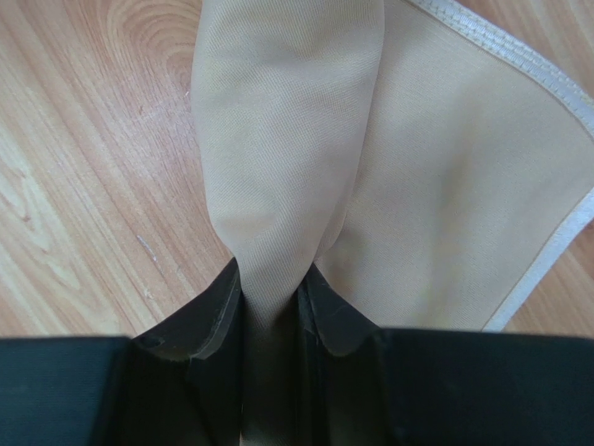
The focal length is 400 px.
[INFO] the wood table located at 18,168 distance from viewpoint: 15.2 cm
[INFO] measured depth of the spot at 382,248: 15.3 cm
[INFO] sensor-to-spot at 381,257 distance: 15.4 cm
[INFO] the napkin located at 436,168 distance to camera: 14.8 cm
